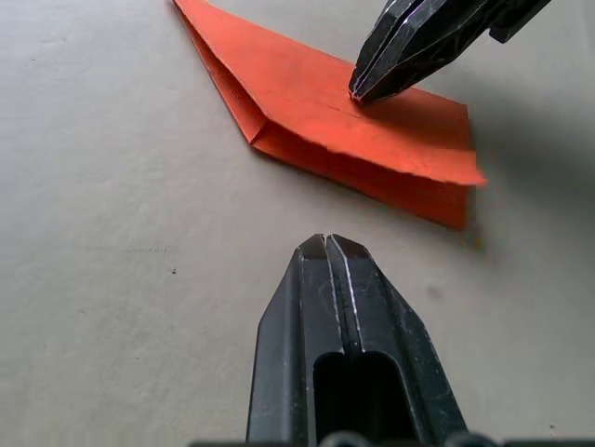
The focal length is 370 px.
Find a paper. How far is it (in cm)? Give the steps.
Pixel: (400, 149)
Edges: (206, 67), (483, 178)
Apparent size = sqrt((483 - 206)^2 + (178 - 67)^2) = 298 px
Real size: about 10.7 cm
Depth = focal length * real size / apparent size = 370 * 10.7 / 298 = 13.3 cm
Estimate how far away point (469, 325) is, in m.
0.105
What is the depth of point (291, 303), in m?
0.066
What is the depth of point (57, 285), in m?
0.082
